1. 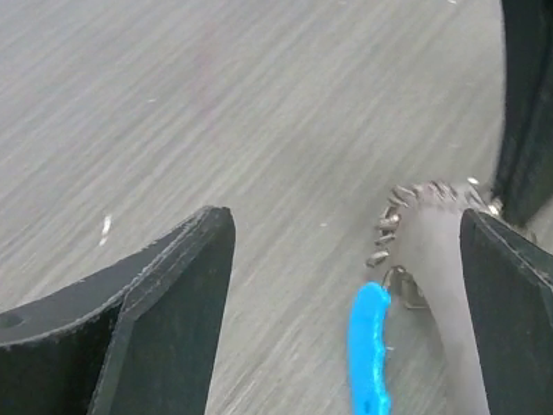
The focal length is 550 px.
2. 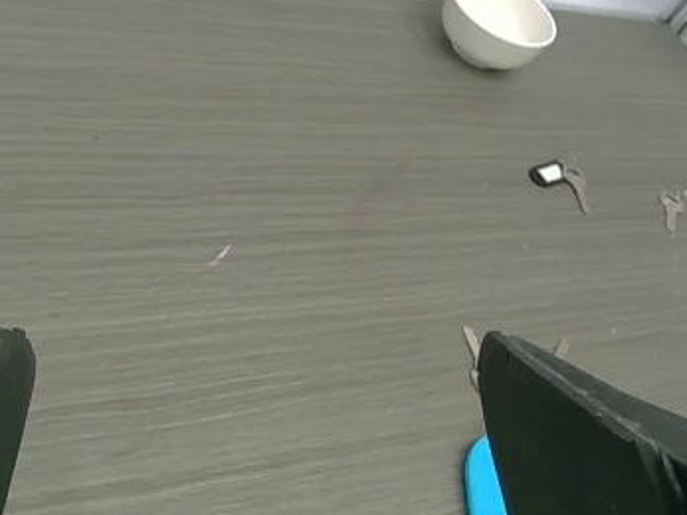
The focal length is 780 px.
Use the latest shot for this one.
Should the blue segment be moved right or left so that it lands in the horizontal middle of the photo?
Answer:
Left.
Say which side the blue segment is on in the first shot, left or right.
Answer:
Right.
